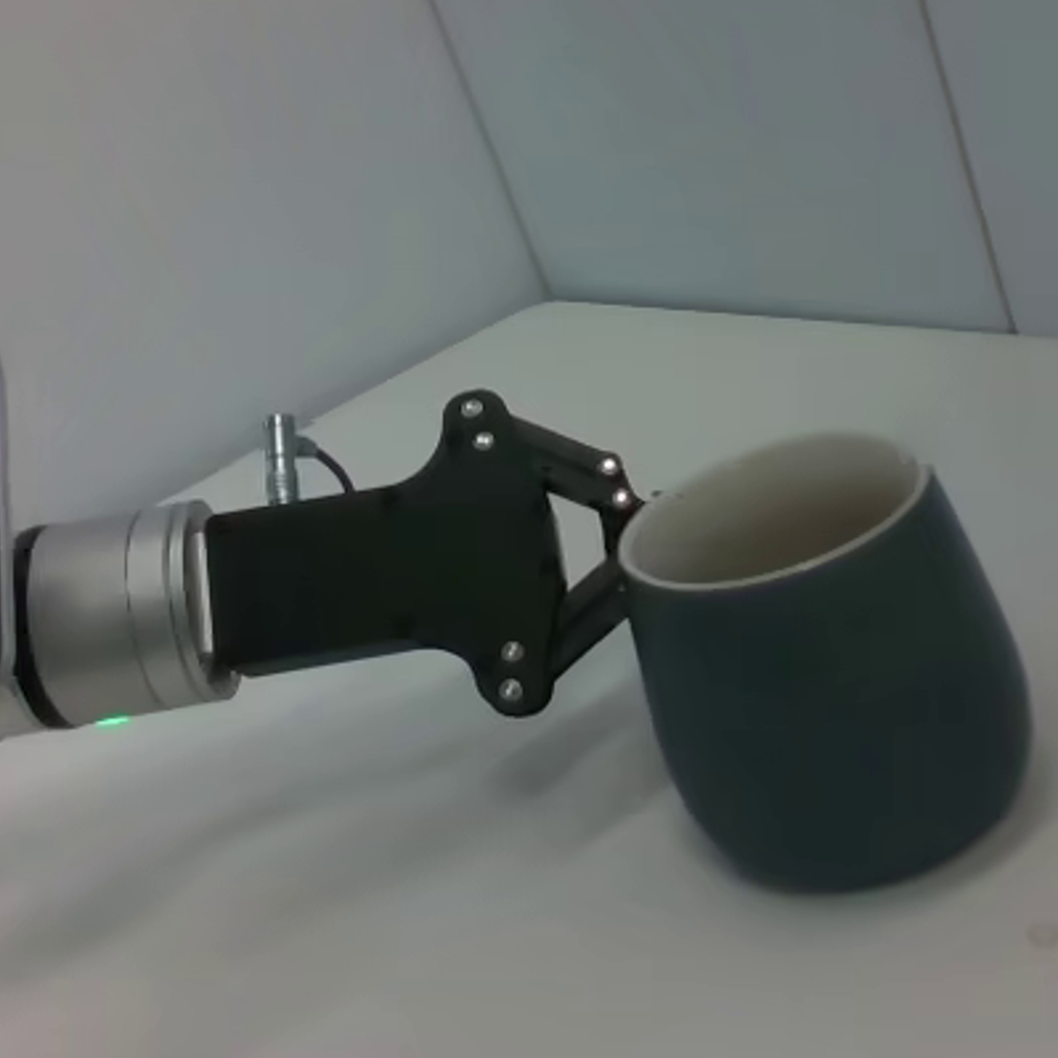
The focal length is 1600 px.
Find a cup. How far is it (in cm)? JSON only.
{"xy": [849, 672], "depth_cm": 37.4}
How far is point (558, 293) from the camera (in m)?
0.978
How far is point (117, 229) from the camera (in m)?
0.847
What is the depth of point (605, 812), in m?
0.466
